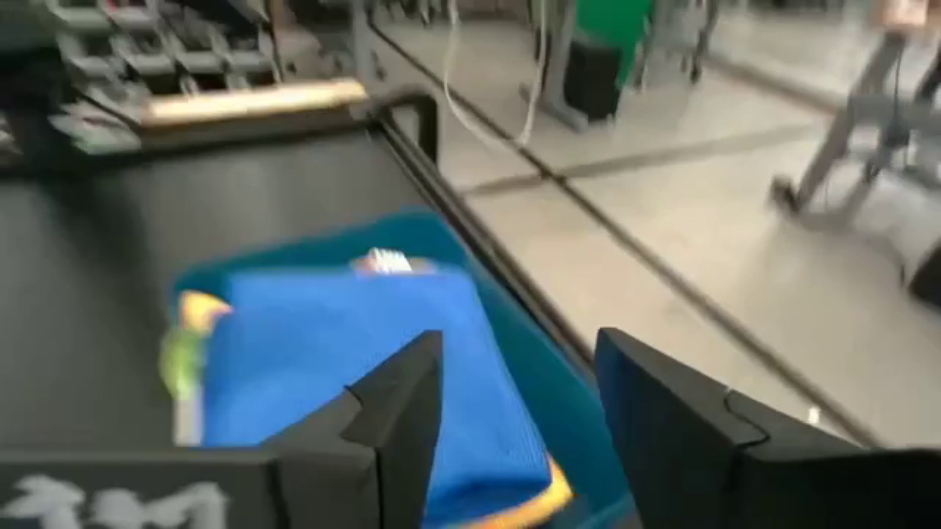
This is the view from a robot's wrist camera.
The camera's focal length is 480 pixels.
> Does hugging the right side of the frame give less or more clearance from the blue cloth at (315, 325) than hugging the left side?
More.
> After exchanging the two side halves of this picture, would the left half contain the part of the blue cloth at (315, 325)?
No.
